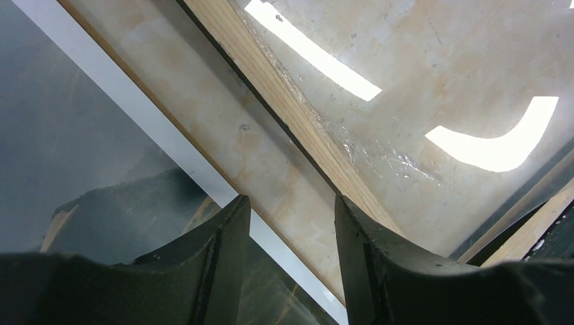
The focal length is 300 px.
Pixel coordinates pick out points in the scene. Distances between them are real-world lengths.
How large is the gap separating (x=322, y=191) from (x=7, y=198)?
6.14 inches

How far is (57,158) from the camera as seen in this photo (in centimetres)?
13.4

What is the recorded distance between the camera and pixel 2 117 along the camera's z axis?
0.125 m

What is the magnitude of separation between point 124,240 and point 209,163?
60 mm

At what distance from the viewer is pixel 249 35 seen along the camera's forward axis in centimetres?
12.9

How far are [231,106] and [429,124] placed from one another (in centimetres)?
13.2

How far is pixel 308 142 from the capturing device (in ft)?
0.499

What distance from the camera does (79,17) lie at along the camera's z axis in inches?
4.88

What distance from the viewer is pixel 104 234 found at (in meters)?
0.150

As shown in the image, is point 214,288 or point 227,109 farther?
point 227,109

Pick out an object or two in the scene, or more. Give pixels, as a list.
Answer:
- clear pane [436,73]

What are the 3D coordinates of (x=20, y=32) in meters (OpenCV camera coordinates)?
(-0.105, -0.051, 0.118)

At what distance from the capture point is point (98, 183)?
0.142 metres

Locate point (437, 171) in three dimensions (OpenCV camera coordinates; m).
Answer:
(0.109, 0.006, 0.213)

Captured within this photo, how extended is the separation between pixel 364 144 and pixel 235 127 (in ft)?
0.266

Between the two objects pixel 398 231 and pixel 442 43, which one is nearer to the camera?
pixel 442 43

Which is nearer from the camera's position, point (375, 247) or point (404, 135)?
point (375, 247)

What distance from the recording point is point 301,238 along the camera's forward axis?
0.633 ft
